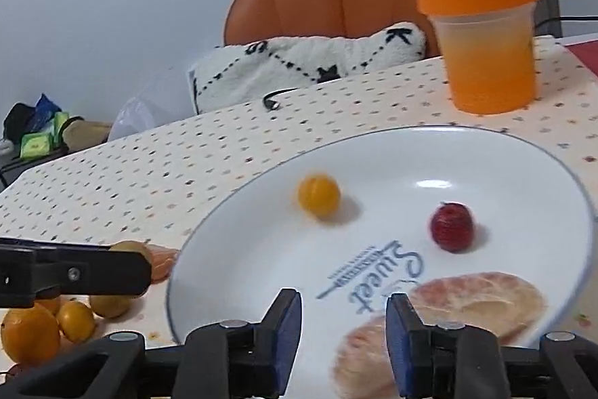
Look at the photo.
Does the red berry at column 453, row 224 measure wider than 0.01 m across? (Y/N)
Y

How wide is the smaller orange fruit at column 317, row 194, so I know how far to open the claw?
0.027 m

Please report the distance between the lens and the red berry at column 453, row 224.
0.251 m

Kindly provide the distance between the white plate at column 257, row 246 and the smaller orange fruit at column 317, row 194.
0.047 m

